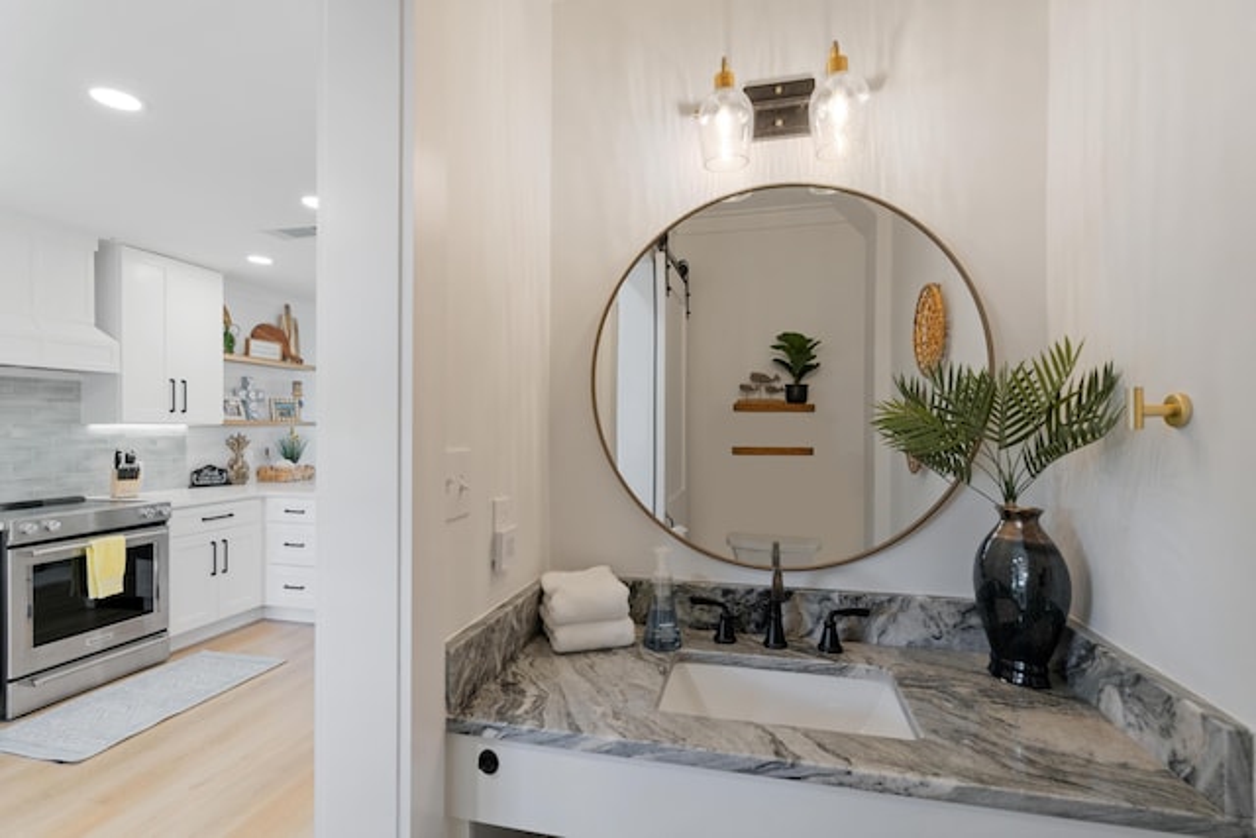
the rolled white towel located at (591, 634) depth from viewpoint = 1.4 m
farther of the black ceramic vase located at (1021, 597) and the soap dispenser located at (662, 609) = The soap dispenser
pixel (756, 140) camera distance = 1.5 m
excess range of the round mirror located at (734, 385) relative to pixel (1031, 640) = 0.3 m
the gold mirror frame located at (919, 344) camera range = 1.4 m
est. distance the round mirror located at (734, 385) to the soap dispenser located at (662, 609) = 0.5 m
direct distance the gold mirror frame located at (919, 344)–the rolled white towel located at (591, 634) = 0.8 m
